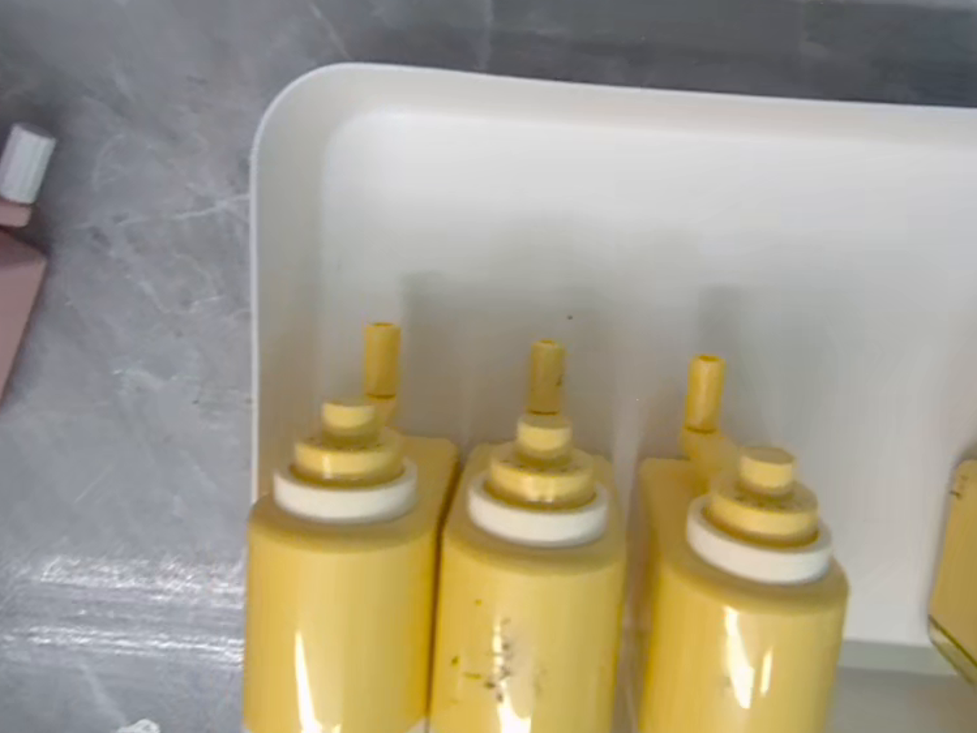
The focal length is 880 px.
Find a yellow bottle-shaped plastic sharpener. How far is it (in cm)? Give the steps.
Location: (351, 509)
Opposite edges: (249, 543), (434, 566)
Span in the image = sqrt((434 - 249)^2 + (566 - 543)^2) = 186 px
Physical span: about 4.3 cm
Distance = focal length * physical span / span in the image = 880 * 4.3 / 186 = 20.3 cm
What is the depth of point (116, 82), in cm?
26.9
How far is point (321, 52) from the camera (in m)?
0.268
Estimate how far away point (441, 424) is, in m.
0.281
